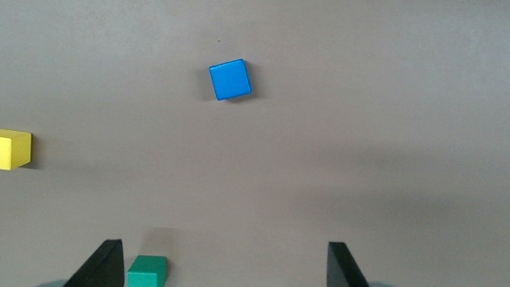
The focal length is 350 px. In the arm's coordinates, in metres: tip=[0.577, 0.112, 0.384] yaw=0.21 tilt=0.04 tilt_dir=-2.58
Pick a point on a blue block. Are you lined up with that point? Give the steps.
Blue block: pixel (230, 82)
Spot straight below the gripper: (252, 129)
Error right in the image ≈ -0.028 m
Error up in the image ≈ 0.076 m
Image right, in the arm's axes = (cos(yaw), sin(yaw)) = (cos(0.21), sin(0.21)) = (0.978, 0.208)
Image up, in the arm's axes = (-sin(yaw), cos(yaw)) = (-0.208, 0.978)
Move = error right × image right + error up × image up = -0.028 × (0.978, 0.208) + 0.076 × (-0.208, 0.978) = (-0.043, 0.069) m
New position = tip + move = (0.577, 0.112) + (-0.043, 0.069) = (0.534, 0.181) m
Length of the move = √((-0.043)² + 0.069²) = 0.081 m
Lined up (within 0.02 m)? 0.081 ≥ 0.02, so no
